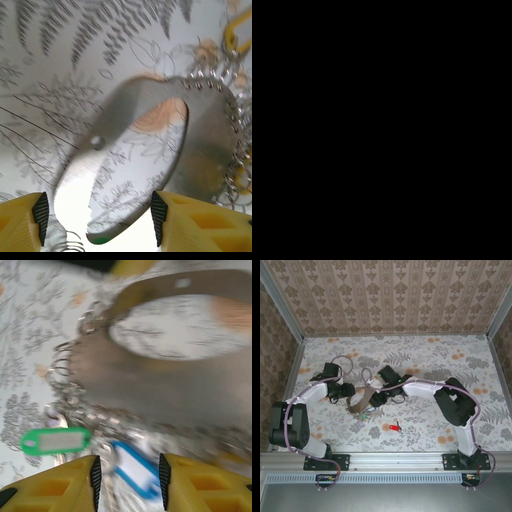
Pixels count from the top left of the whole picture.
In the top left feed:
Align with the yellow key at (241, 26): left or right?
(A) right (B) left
A
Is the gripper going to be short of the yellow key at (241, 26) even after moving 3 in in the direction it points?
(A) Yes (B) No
A
